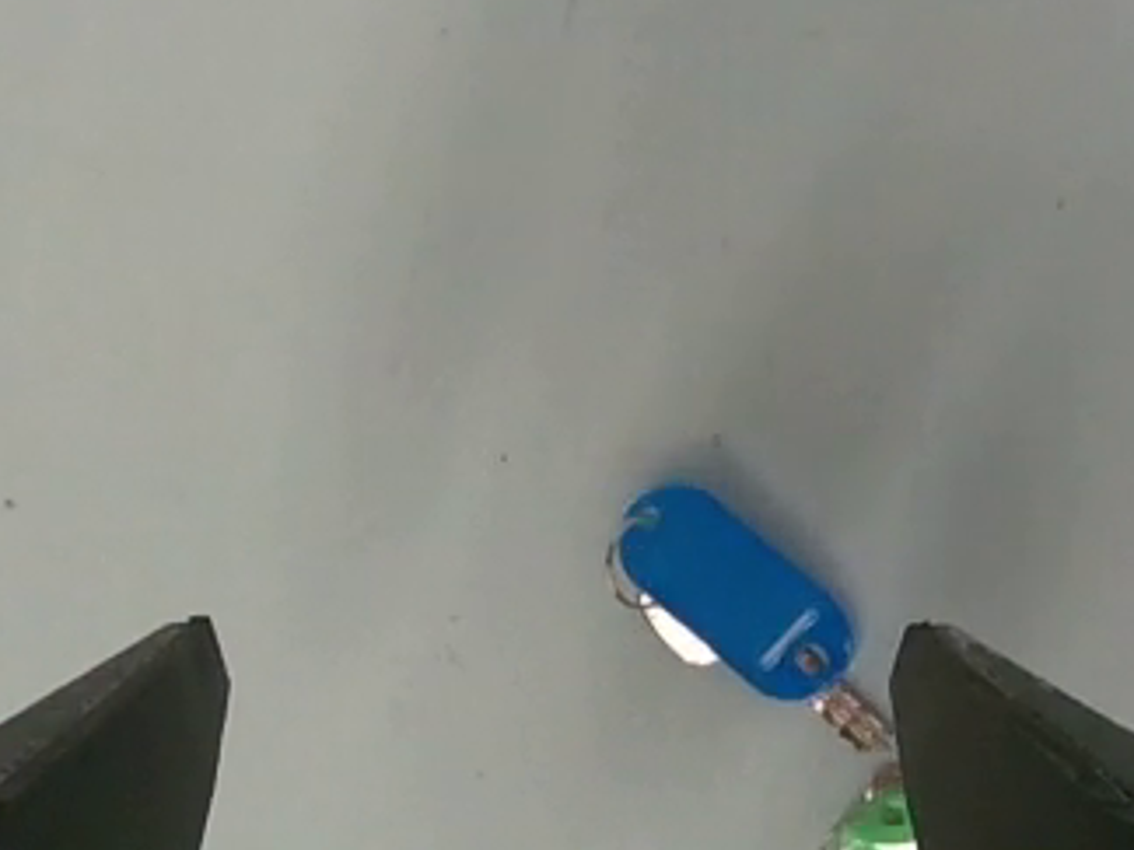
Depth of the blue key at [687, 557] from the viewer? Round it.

Roughly 10 inches.

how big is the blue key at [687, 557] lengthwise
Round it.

2 inches or so.

